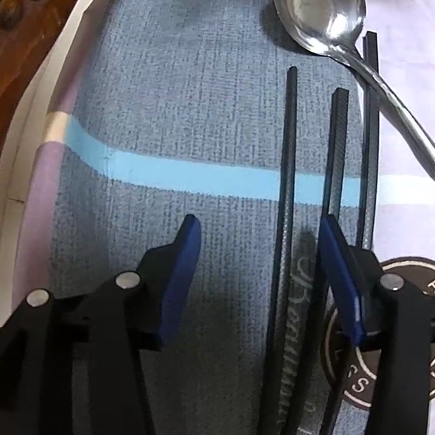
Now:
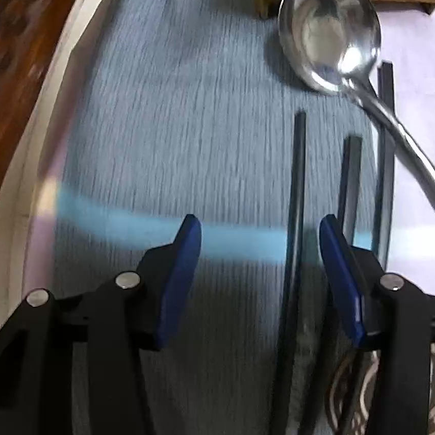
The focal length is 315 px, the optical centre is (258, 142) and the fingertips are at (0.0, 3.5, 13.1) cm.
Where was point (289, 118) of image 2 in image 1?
[282, 74]
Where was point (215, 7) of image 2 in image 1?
out of view
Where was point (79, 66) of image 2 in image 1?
[91, 24]
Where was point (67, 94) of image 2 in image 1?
[79, 47]
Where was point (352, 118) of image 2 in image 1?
[339, 76]
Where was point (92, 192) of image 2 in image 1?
[98, 131]
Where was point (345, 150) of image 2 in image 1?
[333, 103]
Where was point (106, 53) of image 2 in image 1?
[116, 15]
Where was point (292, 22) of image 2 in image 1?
out of view
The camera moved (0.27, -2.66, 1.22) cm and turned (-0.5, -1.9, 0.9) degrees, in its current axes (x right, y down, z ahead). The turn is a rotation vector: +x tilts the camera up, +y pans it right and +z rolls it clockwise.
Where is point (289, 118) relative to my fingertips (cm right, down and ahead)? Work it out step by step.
Same point in image 1: (282, 74)
Lens distortion: small
With the camera's turn undone = (282, 74) rotated by (0.5, 1.9, -0.9) degrees = (291, 70)
Parallax in y = 70 - 118 = -48 px
Pixels from centre = 70 - 142 = -72 px
Depth = (focal length · move down - pixels from centre · move ahead) / parallax = (315 · (-2.66) - (-72) · 1.22) / (-48) = (-837.9 - (-87.84)) / (-48) = -750.06 / (-48) = 15.6 cm
Right of the camera = (x - centre x) · depth / focal length = (289 - 258) · 15.6 / 315 = 1.5 cm
Down from the camera = (y - centre y) · depth / focal length = (118 - 142) · 15.6 / 315 = -1.2 cm
Offset = (right, down, depth) - fingertips = (1.5, -1.2, 15.6) - (0.0, 3.5, 13.1) = (1.5, -4.7, 2.5) cm
Between the fingers? no
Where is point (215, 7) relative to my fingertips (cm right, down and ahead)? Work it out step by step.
Same point in image 1: out of view, so can't triangulate
Depth ≈ 18.0 cm
Right of the camera ≈ -2.7 cm
Down from the camera ≈ -8.3 cm
Offset = (right, down, depth) - fingertips = (-2.7, -8.3, 18.0) - (0.0, 3.5, 13.1) = (-2.7, -11.8, 4.9) cm
Between the fingers? no
